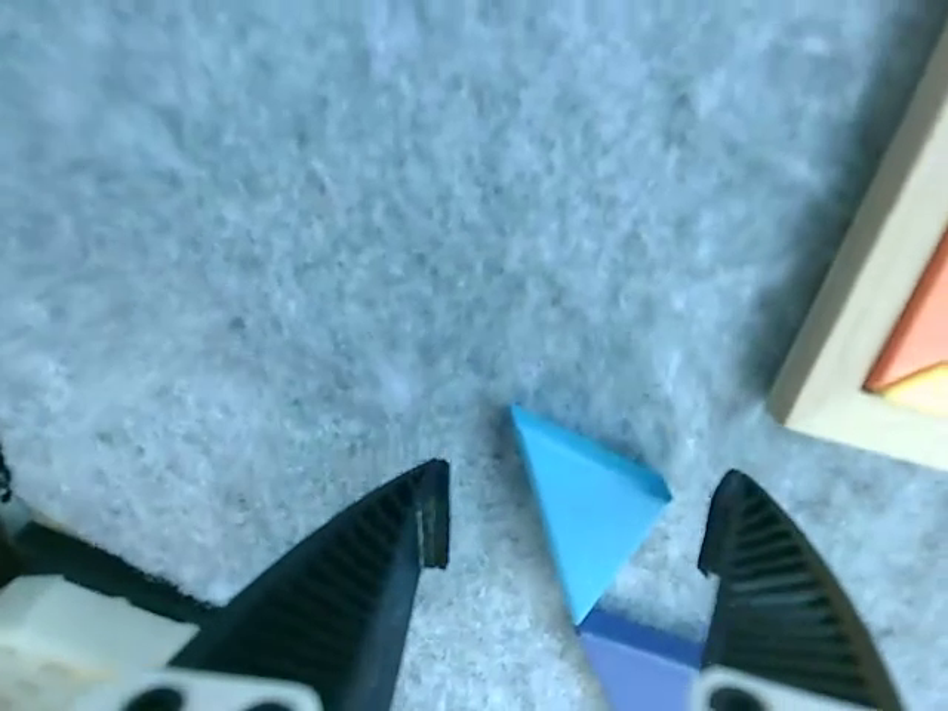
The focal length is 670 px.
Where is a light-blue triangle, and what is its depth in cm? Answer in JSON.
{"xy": [603, 502], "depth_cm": 12.1}
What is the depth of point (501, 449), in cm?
12.7
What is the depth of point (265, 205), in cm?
10.9
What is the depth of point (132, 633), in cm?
13.5
